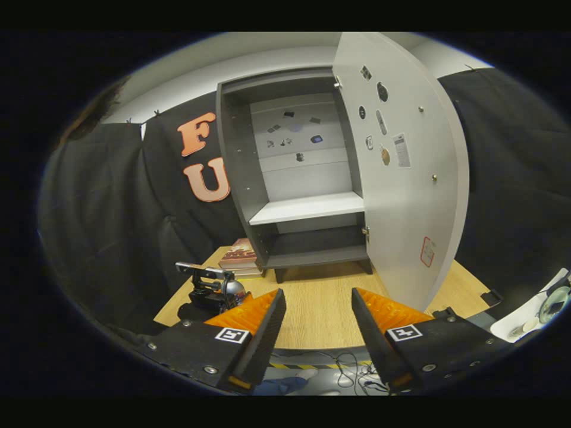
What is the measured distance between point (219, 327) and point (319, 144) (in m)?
0.874

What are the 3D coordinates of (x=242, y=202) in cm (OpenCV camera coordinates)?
(-14.4, -4.5, 58.5)

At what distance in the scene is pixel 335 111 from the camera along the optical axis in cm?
71.3

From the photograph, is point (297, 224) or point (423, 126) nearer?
point (423, 126)

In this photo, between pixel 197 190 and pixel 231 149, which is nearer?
pixel 231 149

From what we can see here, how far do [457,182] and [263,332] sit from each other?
21.5 centimetres

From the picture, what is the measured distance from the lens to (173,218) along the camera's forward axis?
3.551ft

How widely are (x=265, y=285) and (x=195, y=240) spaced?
80.7cm

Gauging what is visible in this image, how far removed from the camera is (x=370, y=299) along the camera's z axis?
10.9cm

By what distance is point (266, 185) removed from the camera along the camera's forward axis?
2.955ft

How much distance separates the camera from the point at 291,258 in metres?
0.709

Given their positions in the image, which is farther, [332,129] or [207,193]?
[207,193]

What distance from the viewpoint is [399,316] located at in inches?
2.95

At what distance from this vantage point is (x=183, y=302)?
615mm

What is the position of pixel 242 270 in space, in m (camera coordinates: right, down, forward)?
(-0.201, 0.277, 0.754)

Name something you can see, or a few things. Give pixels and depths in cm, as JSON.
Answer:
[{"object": "open cabinet", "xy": [308, 208], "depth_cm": 65.6}]

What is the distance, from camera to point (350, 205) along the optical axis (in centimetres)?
60.3

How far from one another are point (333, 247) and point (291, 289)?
26.5 centimetres
